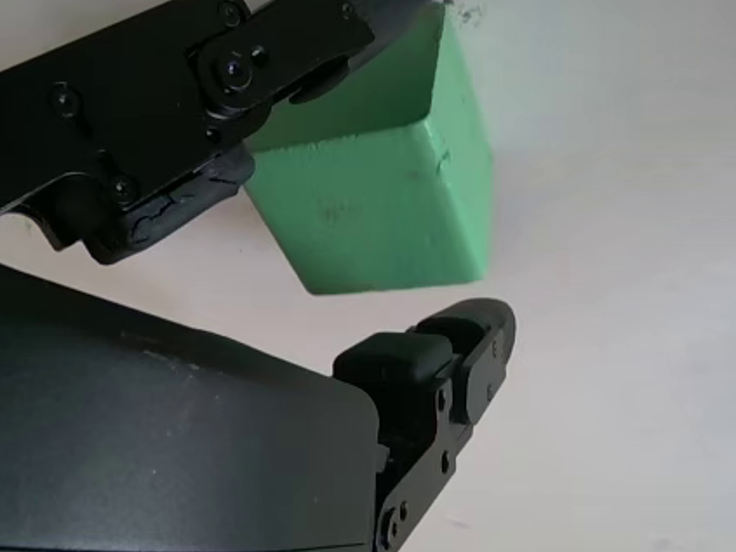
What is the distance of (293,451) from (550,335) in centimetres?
18.6

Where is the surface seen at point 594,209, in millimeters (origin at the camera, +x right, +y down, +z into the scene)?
(65, -19, 203)

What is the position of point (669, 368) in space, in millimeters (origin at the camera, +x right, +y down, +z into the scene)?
(108, 33, 255)

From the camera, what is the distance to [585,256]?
0.717 ft

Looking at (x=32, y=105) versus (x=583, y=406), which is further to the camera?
(x=583, y=406)

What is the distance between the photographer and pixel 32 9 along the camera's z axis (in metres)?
0.180

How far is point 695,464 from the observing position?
0.992ft

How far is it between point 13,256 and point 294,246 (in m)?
0.159

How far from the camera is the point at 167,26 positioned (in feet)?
0.280

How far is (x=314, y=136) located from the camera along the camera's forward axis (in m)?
0.139

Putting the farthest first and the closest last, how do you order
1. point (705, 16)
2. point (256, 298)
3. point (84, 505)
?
point (256, 298) → point (705, 16) → point (84, 505)

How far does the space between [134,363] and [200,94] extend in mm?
41

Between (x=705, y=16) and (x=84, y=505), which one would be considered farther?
(x=705, y=16)

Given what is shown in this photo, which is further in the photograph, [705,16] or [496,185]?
[496,185]

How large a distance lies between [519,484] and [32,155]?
315 mm

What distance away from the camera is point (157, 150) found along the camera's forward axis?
86 millimetres

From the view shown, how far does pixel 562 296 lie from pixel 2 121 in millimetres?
196

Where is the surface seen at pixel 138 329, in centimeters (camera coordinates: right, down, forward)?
(-2.2, 0.5, 6.5)

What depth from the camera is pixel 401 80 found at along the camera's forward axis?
0.465 ft

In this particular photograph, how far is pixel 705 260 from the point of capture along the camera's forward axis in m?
0.212

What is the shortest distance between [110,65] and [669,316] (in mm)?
205

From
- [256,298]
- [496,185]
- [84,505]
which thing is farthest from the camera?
[256,298]

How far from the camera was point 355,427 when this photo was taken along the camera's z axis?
0.094 m
